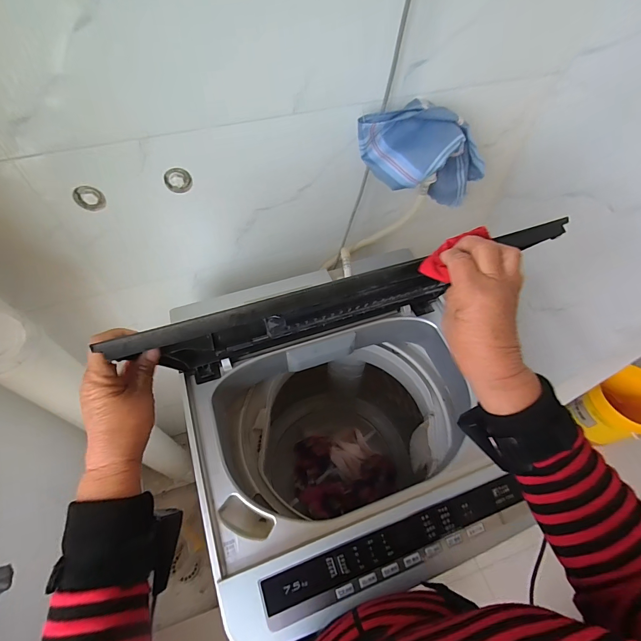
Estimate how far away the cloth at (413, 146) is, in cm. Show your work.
Edges: (359, 153), (479, 153)
Actual size ≈ 21.8 cm
Apparent size = 479 - 359 = 120 px
Focal length ≈ 350 px
Distance = focal length · actual size / apparent size = 350 · 21.8 / 120 = 63.6 cm
